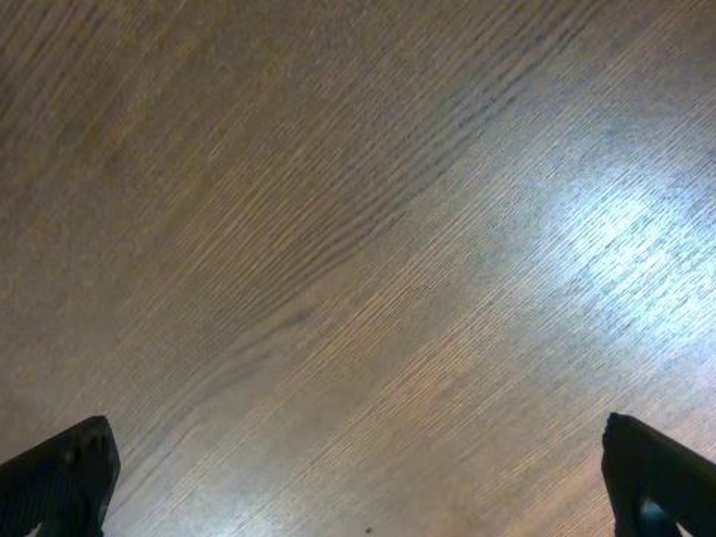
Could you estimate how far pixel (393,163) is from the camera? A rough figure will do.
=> Maybe 25 cm.
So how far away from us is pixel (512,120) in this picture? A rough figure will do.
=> About 25 cm.
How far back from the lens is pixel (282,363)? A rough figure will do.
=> It's 29 cm away.
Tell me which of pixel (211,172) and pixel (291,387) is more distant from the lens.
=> Looks like pixel (291,387).
